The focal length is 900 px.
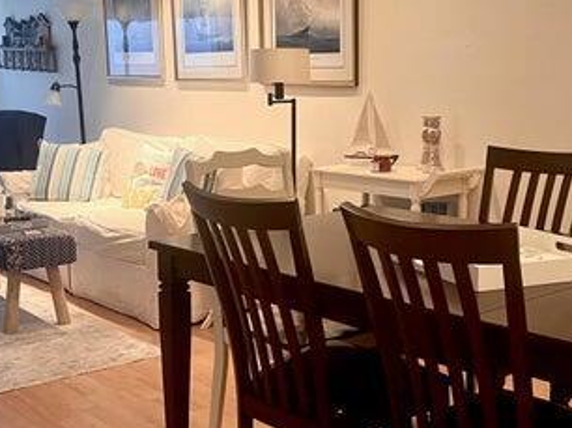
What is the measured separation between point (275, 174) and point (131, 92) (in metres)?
2.46

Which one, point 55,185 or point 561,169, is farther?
point 55,185

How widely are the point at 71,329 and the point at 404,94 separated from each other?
202 cm

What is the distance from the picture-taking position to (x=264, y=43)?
5198 mm

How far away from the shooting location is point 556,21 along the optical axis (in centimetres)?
380

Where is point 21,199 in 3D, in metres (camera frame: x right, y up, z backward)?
(-1.75, 0.10, -5.85)

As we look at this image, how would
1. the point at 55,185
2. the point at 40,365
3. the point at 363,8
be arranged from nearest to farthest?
the point at 40,365 < the point at 363,8 < the point at 55,185

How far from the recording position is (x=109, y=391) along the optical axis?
3574 mm

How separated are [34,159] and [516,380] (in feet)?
18.7

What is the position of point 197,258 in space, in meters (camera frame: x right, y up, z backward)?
(-0.25, -0.13, -2.55)

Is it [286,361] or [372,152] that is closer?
[286,361]

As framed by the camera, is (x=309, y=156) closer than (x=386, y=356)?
No

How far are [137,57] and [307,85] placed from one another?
182 cm

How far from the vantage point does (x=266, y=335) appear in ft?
7.43

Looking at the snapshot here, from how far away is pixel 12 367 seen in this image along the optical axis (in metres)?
3.86

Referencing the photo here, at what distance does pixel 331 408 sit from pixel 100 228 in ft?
9.19

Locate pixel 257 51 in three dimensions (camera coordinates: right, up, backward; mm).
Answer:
(-147, 812, -4486)

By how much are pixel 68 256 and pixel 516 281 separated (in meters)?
3.10

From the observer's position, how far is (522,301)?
1688mm

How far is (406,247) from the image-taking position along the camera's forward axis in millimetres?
1747

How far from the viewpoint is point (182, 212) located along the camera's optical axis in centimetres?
419

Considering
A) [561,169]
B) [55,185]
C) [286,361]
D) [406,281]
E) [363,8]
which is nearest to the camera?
[406,281]

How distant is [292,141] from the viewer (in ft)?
15.8
